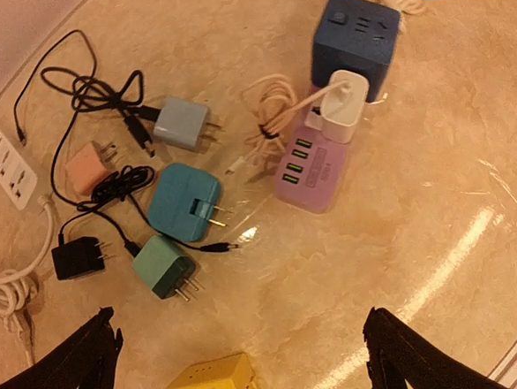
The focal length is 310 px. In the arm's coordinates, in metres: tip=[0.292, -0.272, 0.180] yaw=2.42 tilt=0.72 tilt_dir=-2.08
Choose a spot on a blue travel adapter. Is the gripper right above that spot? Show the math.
Blue travel adapter: pixel (188, 192)
Where the gripper would land: (275, 282)
Offset right in the picture ≈ -0.073 m
Offset up in the picture ≈ 0.081 m
Picture right, in the arm's axes = (cos(yaw), sin(yaw)) = (cos(2.42), sin(2.42)) = (-0.751, 0.661)
Picture up, in the arm's axes = (-sin(yaw), cos(yaw)) = (-0.661, -0.751)
Move = offset right × picture right + offset up × picture up = -0.073 × (-0.751, 0.661) + 0.081 × (-0.661, -0.751) = (0.001, -0.109) m
New position = tip + move = (0.292, -0.272) + (0.001, -0.109) = (0.293, -0.381) m
Distance to move = √(0.001² + (-0.109)²) = 0.109 m
Lined up (within 0.02 m)? 0.109 ≥ 0.02, so no
